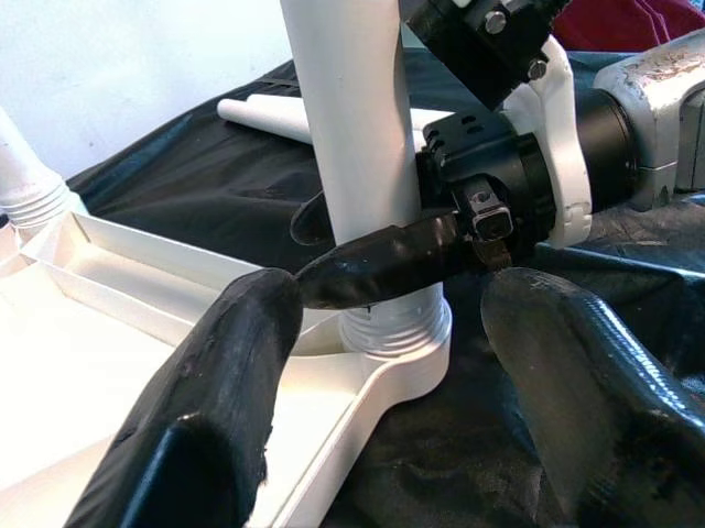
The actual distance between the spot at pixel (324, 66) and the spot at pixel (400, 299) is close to 9 centimeters.
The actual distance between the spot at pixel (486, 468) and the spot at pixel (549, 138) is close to 12 centimeters.
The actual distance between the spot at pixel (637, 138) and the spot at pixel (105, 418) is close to 25 centimeters.
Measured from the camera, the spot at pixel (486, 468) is 17 centimeters away.
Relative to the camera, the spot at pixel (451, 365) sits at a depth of 21 centimeters.
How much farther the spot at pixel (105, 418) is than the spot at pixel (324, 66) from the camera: 6 centimeters.
